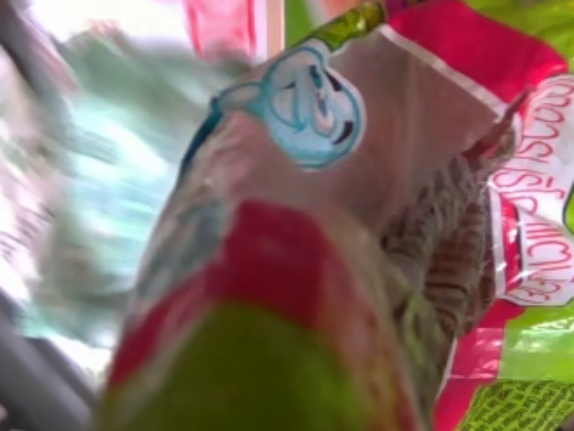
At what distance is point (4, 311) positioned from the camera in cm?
27.1

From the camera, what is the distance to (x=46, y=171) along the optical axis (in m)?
0.233

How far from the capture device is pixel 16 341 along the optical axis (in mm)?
272

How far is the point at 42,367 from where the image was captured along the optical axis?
0.900ft

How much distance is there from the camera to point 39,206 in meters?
0.232

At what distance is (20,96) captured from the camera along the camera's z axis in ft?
0.785

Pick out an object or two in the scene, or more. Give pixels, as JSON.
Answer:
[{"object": "green-and-red foil snack packet", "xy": [527, 142]}]
